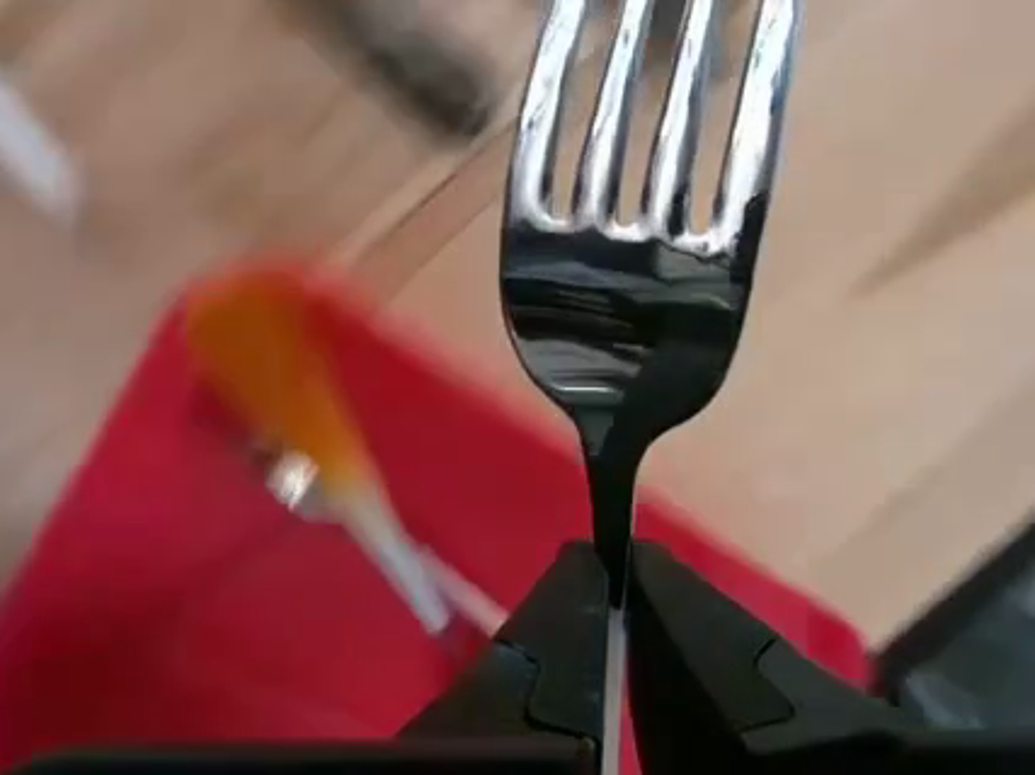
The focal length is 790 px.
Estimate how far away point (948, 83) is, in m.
0.235
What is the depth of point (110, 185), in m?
0.184
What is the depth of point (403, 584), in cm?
22.7
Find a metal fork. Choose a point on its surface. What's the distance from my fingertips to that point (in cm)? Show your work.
Where the fingertips would meet: pixel (613, 579), depth: about 11.0 cm
Metal fork: pixel (624, 289), depth: about 9.5 cm
Forward = object depth - fingertip depth = 9.5 - 11.0 = -1.5 cm
Right of the fingertips: about 0.0 cm
Down from the fingertips: about -3.8 cm
Distance = sqrt(forward^2 + right^2 + down^2) = sqrt((-1.5)^2 + 0.0^2 + (-3.8)^2) = 4.1 cm
